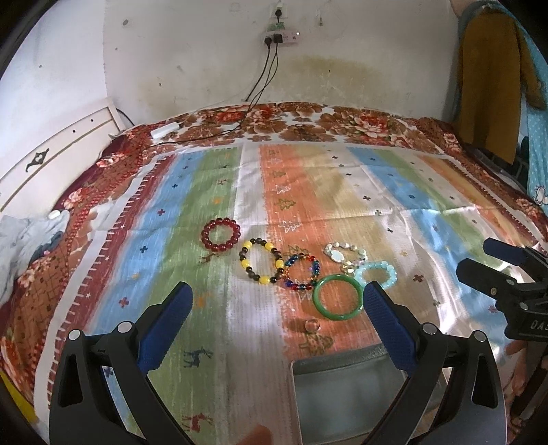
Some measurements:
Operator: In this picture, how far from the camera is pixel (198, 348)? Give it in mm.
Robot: About 203 millimeters.
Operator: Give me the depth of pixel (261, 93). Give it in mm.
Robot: It's roughly 896 millimeters from the lens.
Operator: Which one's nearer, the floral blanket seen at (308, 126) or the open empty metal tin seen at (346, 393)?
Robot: The open empty metal tin is in front.
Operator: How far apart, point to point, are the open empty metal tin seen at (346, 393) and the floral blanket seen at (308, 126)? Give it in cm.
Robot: The distance is about 91.1 centimeters.
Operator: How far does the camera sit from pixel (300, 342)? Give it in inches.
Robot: Pixel (300, 342) sits about 8.8 inches away.
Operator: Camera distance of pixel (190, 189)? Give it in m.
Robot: 0.480 meters, roughly.
